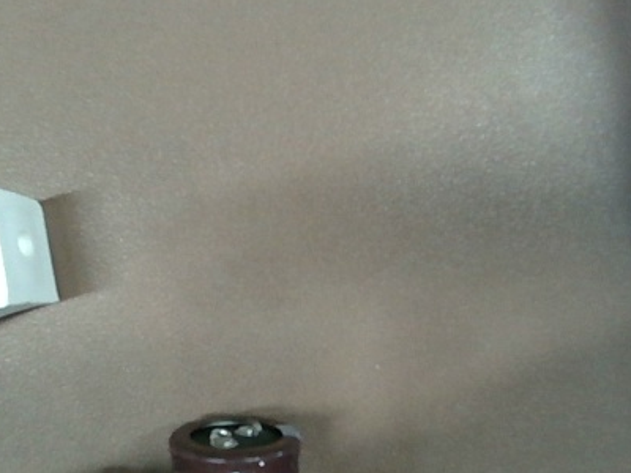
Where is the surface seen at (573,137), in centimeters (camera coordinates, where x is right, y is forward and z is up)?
(6.3, 15.5, 2.4)

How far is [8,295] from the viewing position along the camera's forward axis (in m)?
0.122

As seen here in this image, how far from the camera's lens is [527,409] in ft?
0.506

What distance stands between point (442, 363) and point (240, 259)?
57 mm

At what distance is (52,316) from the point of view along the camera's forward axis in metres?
0.147

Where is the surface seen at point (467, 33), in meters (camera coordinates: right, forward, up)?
(0.037, 0.154, 0.049)

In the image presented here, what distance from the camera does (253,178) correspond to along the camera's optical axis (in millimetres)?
151

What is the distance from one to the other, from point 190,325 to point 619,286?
108mm

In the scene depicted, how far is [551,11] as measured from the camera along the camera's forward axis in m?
0.155

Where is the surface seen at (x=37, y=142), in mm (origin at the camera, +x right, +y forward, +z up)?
(-68, 148, 23)

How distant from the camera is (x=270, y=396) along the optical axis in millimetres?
150

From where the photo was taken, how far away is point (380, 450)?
0.152m

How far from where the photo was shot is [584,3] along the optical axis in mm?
156

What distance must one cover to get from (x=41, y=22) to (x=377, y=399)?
4.86 inches

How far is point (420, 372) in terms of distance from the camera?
0.501 ft

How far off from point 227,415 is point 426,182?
7.6cm

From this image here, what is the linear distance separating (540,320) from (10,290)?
4.89 inches

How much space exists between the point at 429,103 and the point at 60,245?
97mm
